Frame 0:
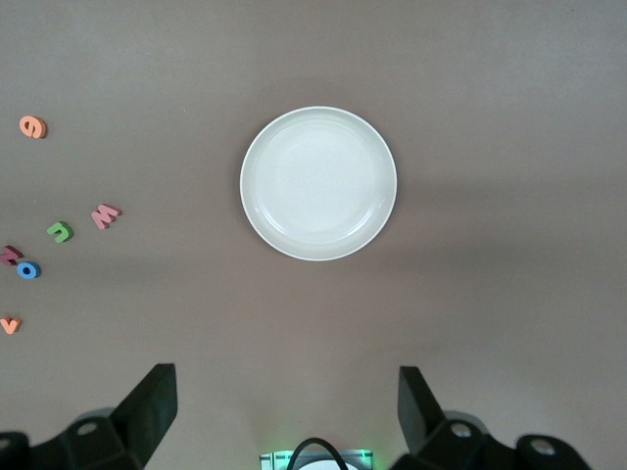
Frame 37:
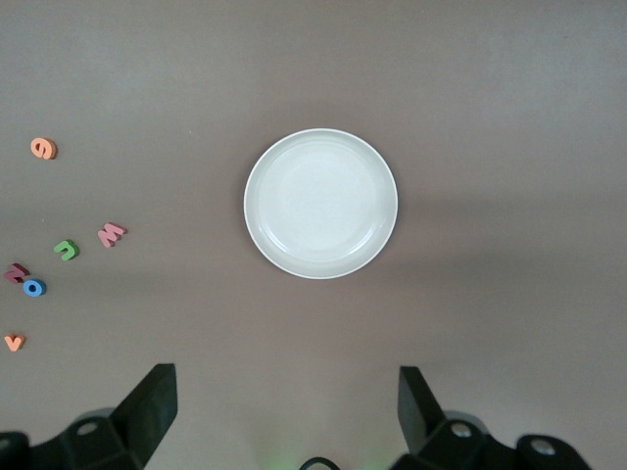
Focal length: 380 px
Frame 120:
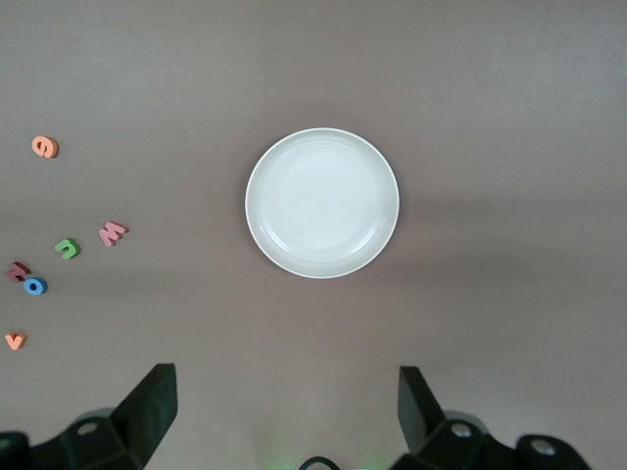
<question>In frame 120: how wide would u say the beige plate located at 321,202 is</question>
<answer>0.199m.</answer>
